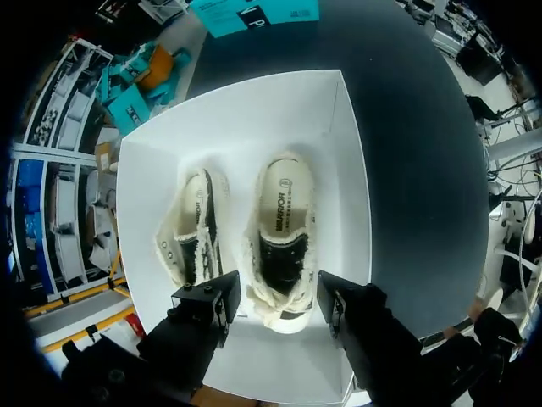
The cream fleece-lined shoe at pixel (283, 238) has a width of seventy-eight millimetres.
